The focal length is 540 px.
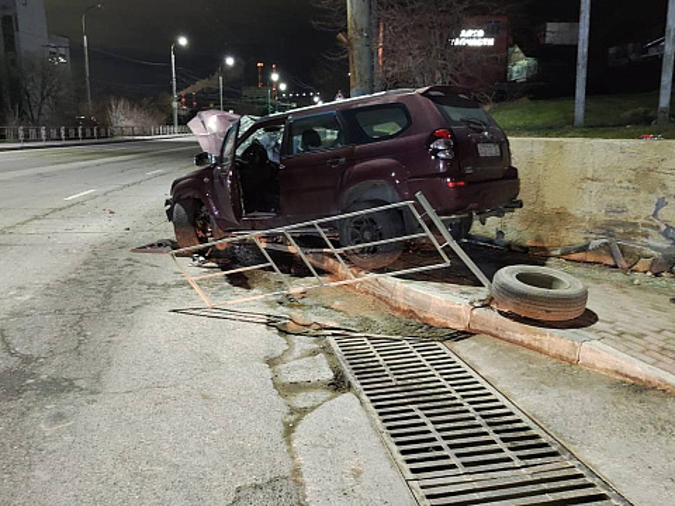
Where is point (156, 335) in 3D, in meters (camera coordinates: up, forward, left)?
(-0.69, 4.53, 1.51)

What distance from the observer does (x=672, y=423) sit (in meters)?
3.11

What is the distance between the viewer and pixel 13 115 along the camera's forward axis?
54474 millimetres

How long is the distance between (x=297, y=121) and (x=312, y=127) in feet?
0.67

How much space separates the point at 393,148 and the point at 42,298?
153 inches

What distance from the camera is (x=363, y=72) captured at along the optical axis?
34.2ft

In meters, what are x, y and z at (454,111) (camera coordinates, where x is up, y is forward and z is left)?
(1.53, 5.83, -1.27)

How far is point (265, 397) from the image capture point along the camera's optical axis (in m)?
3.48

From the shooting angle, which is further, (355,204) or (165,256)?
(165,256)

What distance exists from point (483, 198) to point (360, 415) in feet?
10.4

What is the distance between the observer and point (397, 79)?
92.1ft

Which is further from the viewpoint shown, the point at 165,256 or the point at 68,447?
the point at 165,256

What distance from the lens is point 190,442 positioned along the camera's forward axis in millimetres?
2922

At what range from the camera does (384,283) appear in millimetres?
5590

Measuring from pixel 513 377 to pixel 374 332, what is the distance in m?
1.32

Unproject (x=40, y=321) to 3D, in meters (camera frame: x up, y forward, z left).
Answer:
(-0.60, 4.79, 2.63)

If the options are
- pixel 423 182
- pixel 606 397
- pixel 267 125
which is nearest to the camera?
pixel 606 397

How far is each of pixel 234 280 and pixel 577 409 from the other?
4142 millimetres

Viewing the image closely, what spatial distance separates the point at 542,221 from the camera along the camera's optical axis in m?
7.00

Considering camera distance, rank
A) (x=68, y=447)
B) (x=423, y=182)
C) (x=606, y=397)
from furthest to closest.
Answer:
(x=423, y=182) → (x=606, y=397) → (x=68, y=447)

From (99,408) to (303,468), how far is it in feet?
4.62

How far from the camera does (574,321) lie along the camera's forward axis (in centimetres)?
451

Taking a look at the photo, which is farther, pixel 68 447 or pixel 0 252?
pixel 0 252
